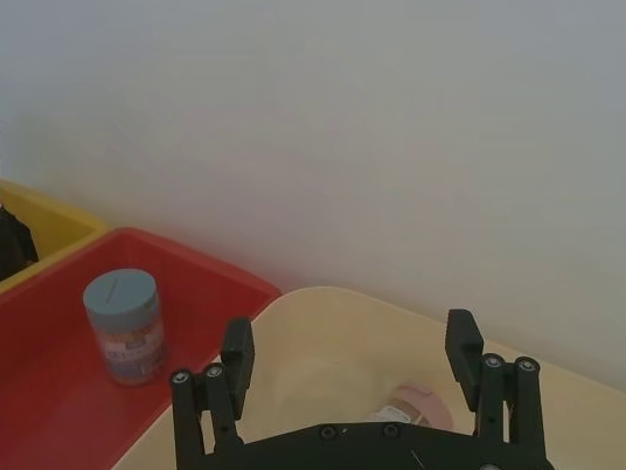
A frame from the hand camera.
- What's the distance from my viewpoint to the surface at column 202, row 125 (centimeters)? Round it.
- 38cm
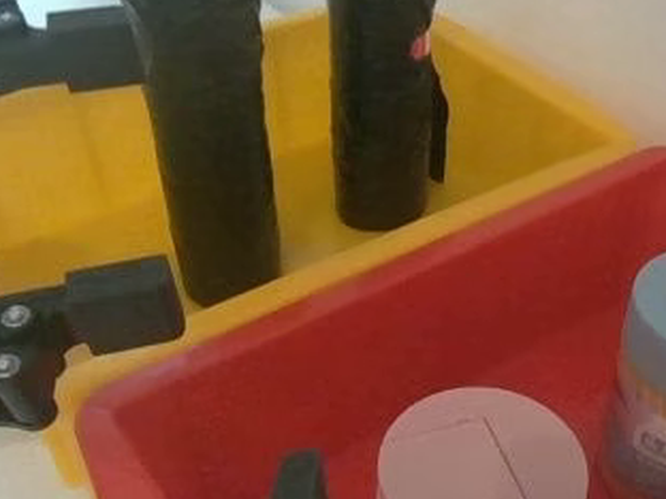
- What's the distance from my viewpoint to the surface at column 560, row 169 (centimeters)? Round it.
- 31cm
